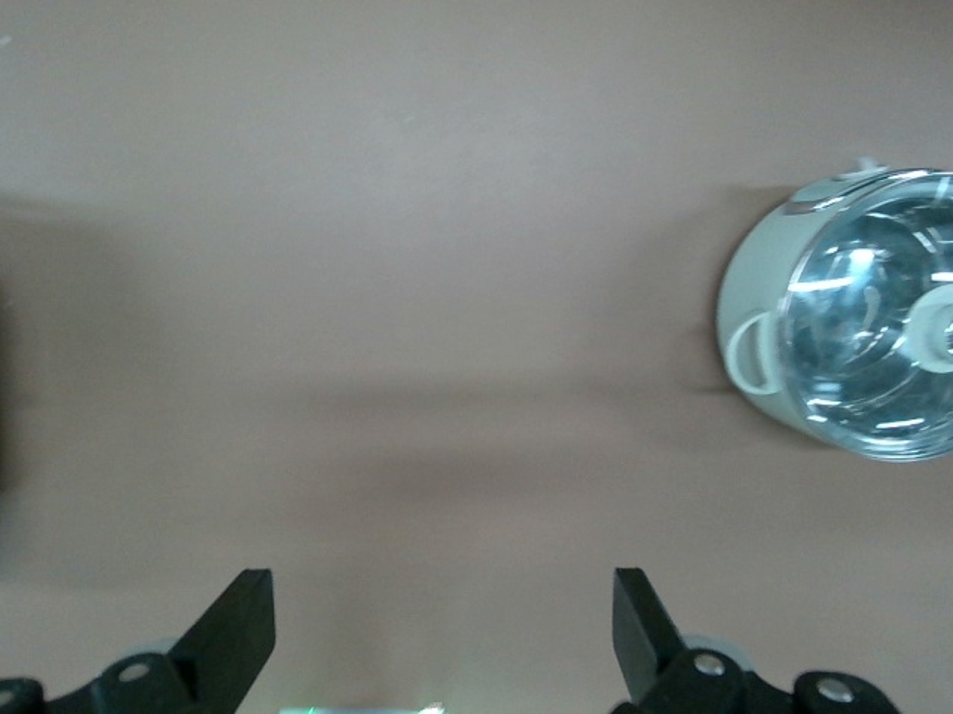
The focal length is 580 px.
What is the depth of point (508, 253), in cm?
58.2
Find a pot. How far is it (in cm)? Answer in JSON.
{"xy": [848, 335], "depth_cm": 57.2}
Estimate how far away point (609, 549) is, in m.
0.647
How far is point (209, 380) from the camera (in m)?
0.596
